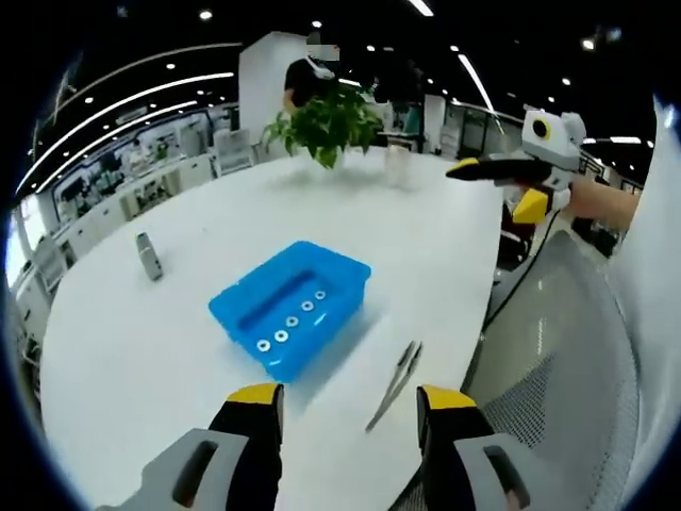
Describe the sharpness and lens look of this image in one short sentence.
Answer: The image is somewhat soft, with wide-angle fisheye distortion and dark corners.
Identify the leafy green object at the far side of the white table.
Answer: It is a leafy green plant.
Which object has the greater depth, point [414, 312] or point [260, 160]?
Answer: point [260, 160]
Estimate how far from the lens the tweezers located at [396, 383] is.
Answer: approx. 21.3 centimetres
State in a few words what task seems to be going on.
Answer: Apparently picking up small rings with tweezers.
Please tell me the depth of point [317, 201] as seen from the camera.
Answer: approx. 57.4 centimetres
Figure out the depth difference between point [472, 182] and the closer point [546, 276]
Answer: approx. 71.6 centimetres
